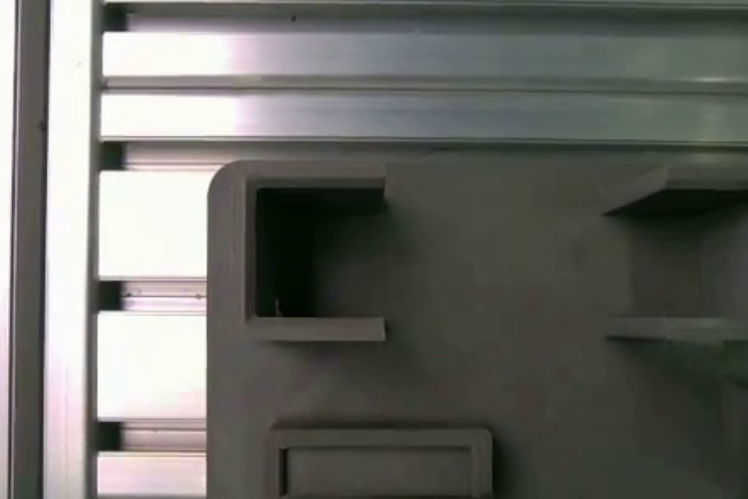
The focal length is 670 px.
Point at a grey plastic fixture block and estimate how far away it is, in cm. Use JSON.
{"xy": [720, 236], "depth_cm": 17.0}
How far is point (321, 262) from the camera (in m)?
0.18
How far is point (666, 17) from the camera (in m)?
0.19
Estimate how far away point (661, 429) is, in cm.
18.2
